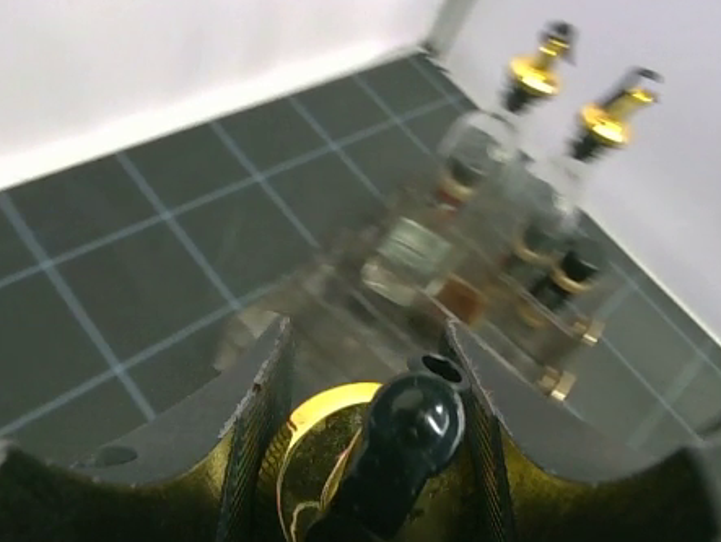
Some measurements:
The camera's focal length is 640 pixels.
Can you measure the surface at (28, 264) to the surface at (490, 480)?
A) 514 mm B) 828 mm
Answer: A
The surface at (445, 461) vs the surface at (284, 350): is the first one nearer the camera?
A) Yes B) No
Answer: A
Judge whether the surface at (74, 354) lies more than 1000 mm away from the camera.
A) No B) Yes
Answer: A
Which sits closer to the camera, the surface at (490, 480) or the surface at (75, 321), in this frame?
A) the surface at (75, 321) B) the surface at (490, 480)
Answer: B
